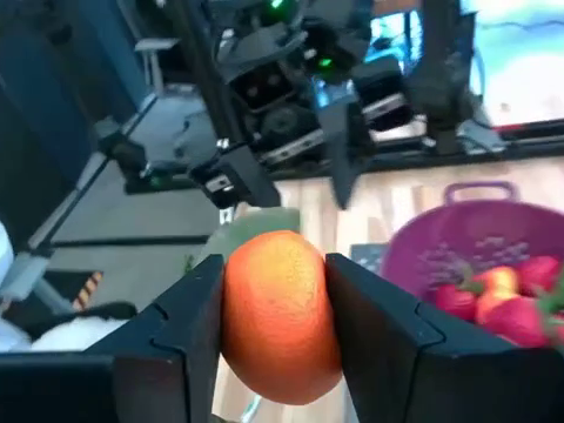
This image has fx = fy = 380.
> how far between the smooth round orange fruit at (275, 316) and the point at (255, 282)
Give it in centimeters. Round it.
1 cm.
> From this vantage point, how far off is the smooth round orange fruit at (275, 316), in centimeters? Round it.
9 cm.
> How far off is the point at (449, 334) from whoever took this picture, in centimeters? Round it.
6 cm.
